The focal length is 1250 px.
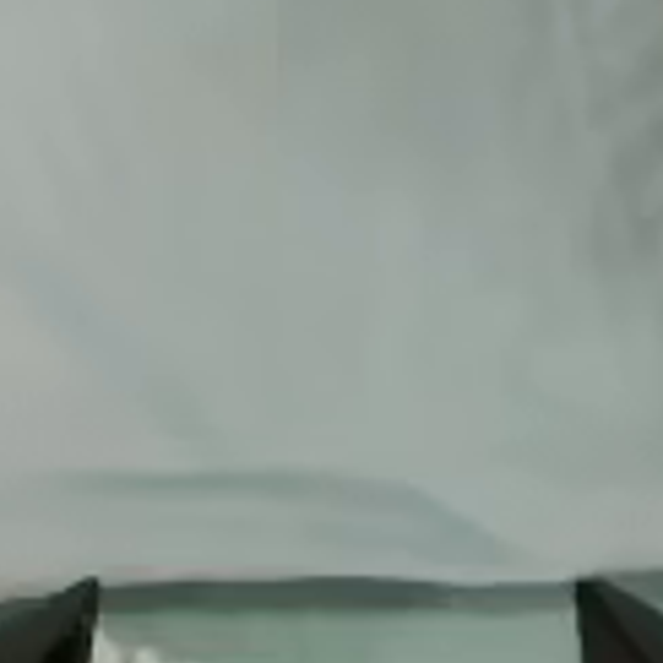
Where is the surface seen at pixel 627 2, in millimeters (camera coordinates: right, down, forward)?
(48, -53, 203)

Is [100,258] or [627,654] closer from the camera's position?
[627,654]

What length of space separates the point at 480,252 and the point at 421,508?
0.201 feet

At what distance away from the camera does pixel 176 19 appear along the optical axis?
0.881 feet

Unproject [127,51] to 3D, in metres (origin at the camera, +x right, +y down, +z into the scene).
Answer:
(-0.046, -0.063, 0.281)

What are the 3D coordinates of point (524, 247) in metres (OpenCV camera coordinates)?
(0.035, -0.015, 0.229)

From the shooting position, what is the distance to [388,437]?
0.27m

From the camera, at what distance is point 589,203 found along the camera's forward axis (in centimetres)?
21.8

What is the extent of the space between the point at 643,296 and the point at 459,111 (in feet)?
0.16

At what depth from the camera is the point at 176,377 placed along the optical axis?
306mm

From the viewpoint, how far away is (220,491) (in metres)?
0.31

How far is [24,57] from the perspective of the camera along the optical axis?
1.003 ft

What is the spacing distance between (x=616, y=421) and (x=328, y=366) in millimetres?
68

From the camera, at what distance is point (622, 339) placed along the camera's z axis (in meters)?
0.22

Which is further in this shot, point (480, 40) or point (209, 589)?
point (209, 589)

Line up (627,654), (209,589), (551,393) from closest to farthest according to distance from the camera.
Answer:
1. (627,654)
2. (551,393)
3. (209,589)

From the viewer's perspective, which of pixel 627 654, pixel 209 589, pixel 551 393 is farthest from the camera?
pixel 209 589

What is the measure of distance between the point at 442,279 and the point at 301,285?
38 millimetres

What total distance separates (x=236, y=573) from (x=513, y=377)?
0.11m

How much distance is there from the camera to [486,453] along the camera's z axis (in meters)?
0.25

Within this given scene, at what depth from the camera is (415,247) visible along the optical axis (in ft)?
0.80
